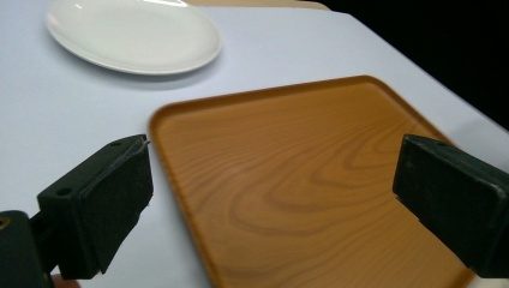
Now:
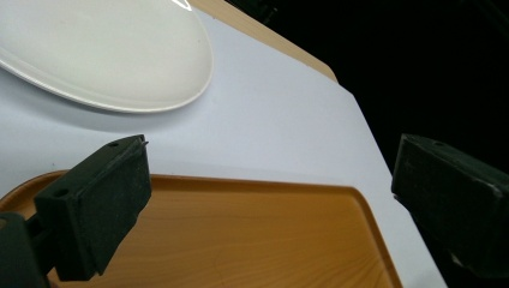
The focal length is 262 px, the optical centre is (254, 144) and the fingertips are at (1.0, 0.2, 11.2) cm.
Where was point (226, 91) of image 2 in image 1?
[236, 48]
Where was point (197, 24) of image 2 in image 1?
[197, 13]
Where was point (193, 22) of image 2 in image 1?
[193, 12]
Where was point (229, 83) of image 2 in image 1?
[237, 42]
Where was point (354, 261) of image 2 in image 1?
[383, 121]
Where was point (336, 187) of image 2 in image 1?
[349, 78]
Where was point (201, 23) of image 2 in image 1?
[199, 11]
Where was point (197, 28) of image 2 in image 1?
[198, 15]
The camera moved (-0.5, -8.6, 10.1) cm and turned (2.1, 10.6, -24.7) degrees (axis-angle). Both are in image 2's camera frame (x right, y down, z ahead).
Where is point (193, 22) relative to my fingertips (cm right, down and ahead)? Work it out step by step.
Same point in image 1: (193, 12)
Lens distortion: small
With the camera's turn undone = (193, 12) rotated by (-2.1, -10.6, 24.7) degrees = (204, -5)
Shift in y = -5 − 22 = -27 px
Pixels from centre = -5 − 144 = -149 px
Depth = (focal length × move down − pixels from centre × move ahead) / shift = (262 × (-8.6) − (-149) × 10.1) / (-27) = (-2253.2 − (-1504.9)) / (-27) = -748.3 / (-27) = 27.7 cm
Right of the camera ≈ -6.5 cm
Down from the camera ≈ -13.1 cm
From the fingertips = (right, down, depth) − fingertips = (-6.5, -13.1, 27.7) − (1.0, 0.2, 11.2) = (-7.5, -13.3, 16.5) cm
Between the fingers? no
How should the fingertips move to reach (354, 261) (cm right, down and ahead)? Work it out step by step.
Same point in image 1: (383, 121)
Lens distortion: small
With the camera's turn undone = (383, 121) rotated by (-2.1, -10.6, 24.7) degrees = (325, 174)
Shift in y = 174 − 261 = -87 px
Pixels from centre = 174 − 144 = 30 px
Depth = (focal length × move down − pixels from centre × move ahead) / shift = (262 × (-8.6) − 30 × 10.1) / (-87) = (-2253.2 − 303) / (-87) = -2556.2 / (-87) = 29.4 cm
Right of the camera ≈ 11.3 cm
Down from the camera ≈ 13.2 cm
From the fingertips = (right, down, depth) − fingertips = (11.3, 13.2, 29.4) − (1.0, 0.2, 11.2) = (10.3, 13.0, 18.2) cm
Between the fingers? no
